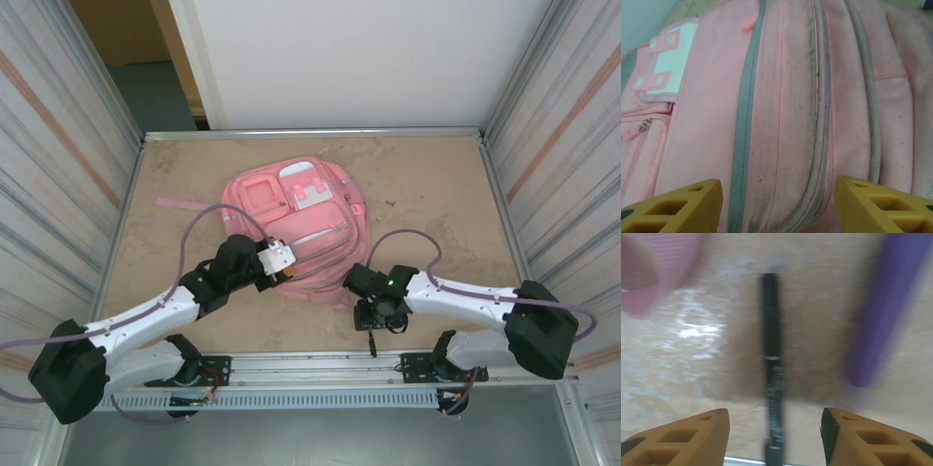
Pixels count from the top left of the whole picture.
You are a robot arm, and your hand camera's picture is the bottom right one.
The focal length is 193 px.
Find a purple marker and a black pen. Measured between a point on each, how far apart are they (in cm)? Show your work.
Purple marker: pixel (879, 315), depth ≈ 7.1 cm
Black pen: pixel (771, 364), depth ≈ 8.9 cm
Gap in the image plane ≈ 4.5 cm
Depth gap = 8.9 − 7.1 = 1.8 cm
Total distance = √(gap in the image plane² + depth gap²) = √(4.5² + 1.8²) = 4.8 cm
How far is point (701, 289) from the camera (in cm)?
8.1
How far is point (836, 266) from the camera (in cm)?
7.3
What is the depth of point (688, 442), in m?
0.06
